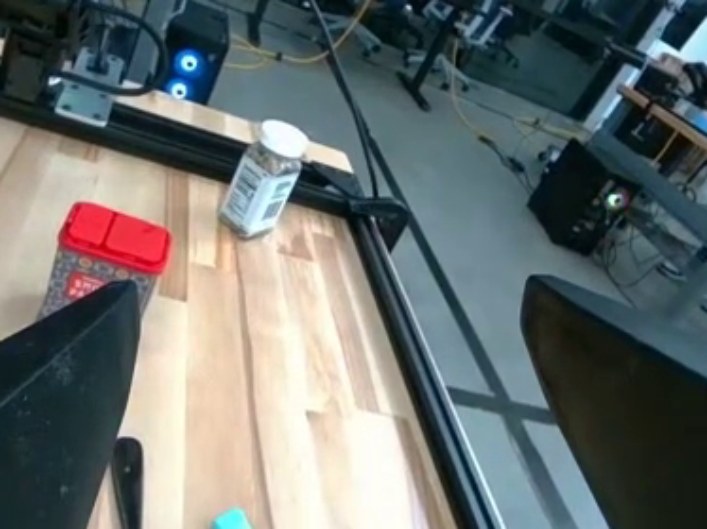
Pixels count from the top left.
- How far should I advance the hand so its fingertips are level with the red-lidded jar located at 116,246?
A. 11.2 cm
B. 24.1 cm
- B
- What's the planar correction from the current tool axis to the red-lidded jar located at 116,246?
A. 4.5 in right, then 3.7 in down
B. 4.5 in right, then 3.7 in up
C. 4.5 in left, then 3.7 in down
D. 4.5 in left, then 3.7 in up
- C
